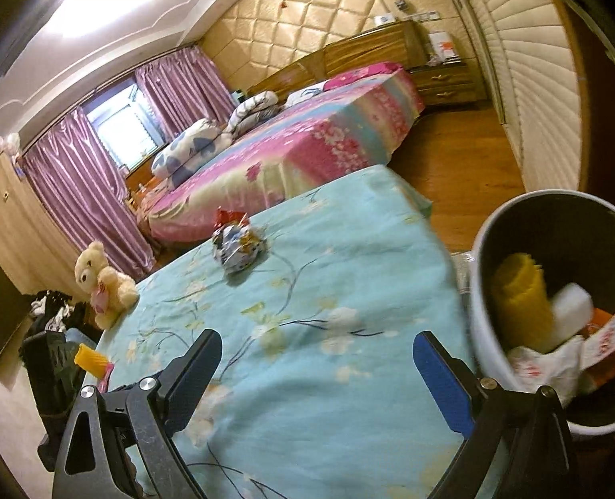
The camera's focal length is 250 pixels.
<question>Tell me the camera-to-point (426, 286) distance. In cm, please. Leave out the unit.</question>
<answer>17</answer>
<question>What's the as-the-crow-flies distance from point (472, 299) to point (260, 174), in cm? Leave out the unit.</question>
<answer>68</answer>
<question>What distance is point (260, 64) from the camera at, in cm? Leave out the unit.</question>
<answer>228</answer>
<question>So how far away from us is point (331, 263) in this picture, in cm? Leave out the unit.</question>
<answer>25</answer>
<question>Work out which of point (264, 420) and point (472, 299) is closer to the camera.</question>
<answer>point (472, 299)</answer>
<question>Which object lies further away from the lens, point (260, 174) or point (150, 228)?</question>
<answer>point (150, 228)</answer>
